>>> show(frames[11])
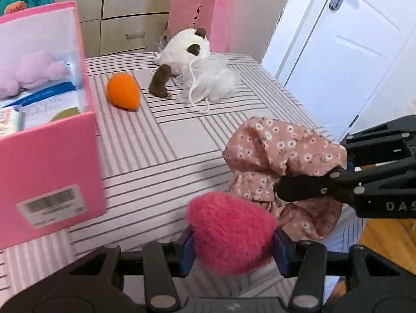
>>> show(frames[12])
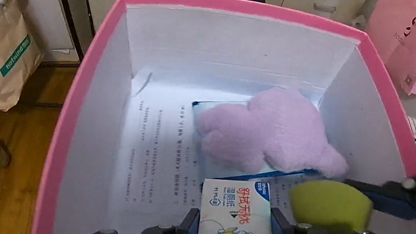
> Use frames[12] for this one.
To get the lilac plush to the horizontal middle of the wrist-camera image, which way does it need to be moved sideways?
left
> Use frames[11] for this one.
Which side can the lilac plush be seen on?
left
